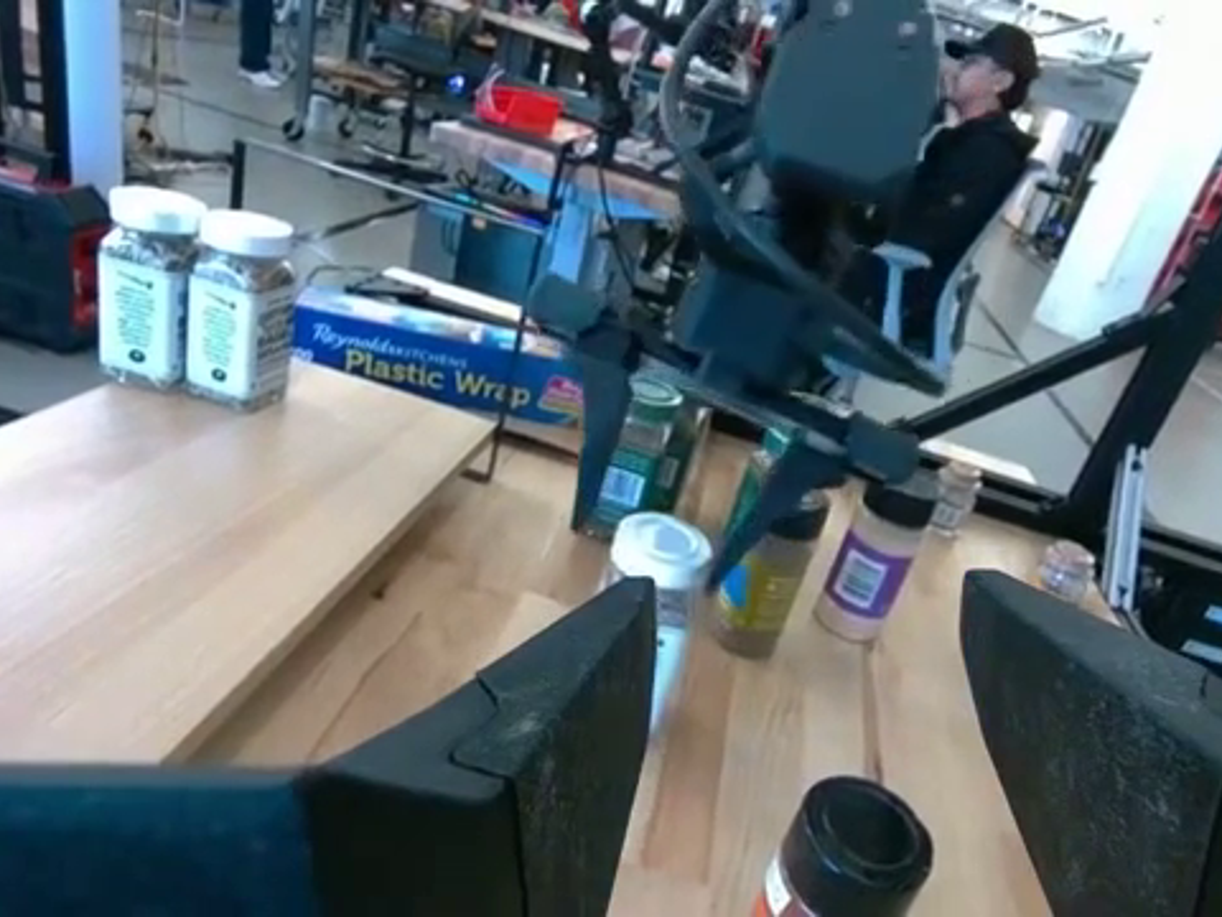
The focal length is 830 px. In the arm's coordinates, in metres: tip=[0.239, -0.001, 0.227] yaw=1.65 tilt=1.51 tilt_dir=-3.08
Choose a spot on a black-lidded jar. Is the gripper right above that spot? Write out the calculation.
Black-lidded jar: at (849, 869)
Going straight down, the gripper lands: below the picture
Error right in the picture ~ 0.067 m
Error up in the picture ~ 0.085 m
Picture right, in the arm's axes = (cos(yaw), sin(yaw)) = (cos(1.65), sin(1.65)) = (-0.079, 0.997)
Picture up, in the arm's axes = (-sin(yaw), cos(yaw)) = (-0.997, -0.079)
Move = error right * picture right + error up * picture up = 0.067 * (-0.079, 0.997) + 0.085 * (-0.997, -0.079) = (-0.090, 0.060) m
Target = tip + move = (0.239, -0.001) + (-0.090, 0.060) = (0.149, 0.059) m
Distance to move = sqrt((-0.090)**2 + 0.060**2) = 0.108 m
Lined up (within 0.02 m)? 0.108 >= 0.02, so no
